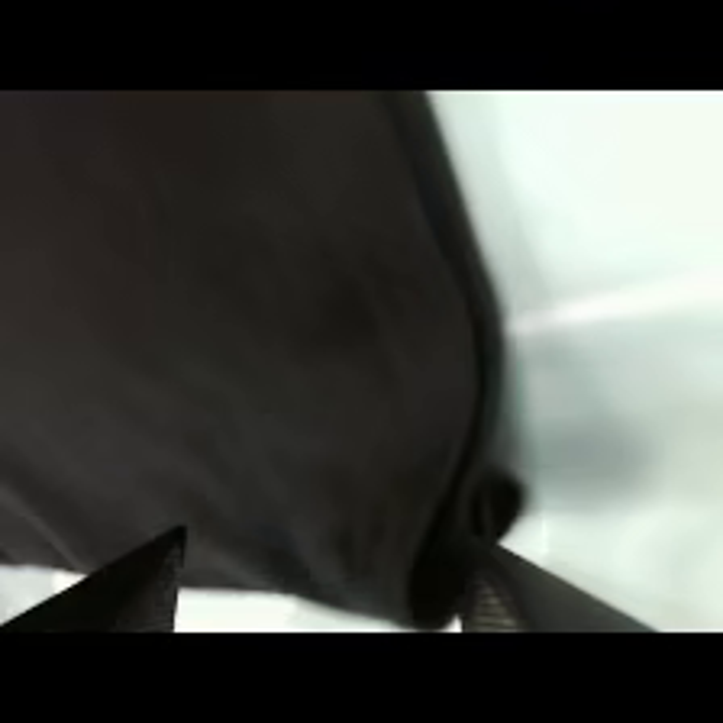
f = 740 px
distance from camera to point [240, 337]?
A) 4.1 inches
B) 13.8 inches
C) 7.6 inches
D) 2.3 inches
C)
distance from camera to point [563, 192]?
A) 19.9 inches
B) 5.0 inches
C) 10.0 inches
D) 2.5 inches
B)
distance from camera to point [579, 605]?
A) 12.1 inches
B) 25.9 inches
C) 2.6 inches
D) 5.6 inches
D)
